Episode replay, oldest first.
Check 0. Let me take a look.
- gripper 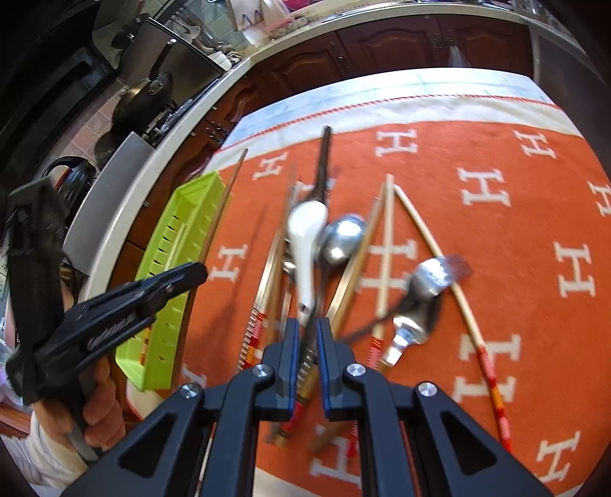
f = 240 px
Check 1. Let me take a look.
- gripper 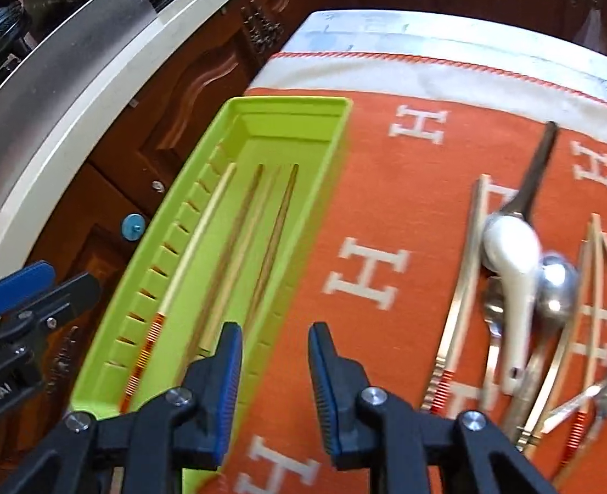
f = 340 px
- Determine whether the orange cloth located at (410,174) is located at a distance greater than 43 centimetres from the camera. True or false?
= False.
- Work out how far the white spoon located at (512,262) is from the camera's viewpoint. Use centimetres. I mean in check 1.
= 18.3
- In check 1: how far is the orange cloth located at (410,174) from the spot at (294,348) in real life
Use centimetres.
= 15.8
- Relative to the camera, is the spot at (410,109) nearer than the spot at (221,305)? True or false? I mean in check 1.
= False.
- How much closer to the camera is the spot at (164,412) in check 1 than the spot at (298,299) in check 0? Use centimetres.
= 12.2
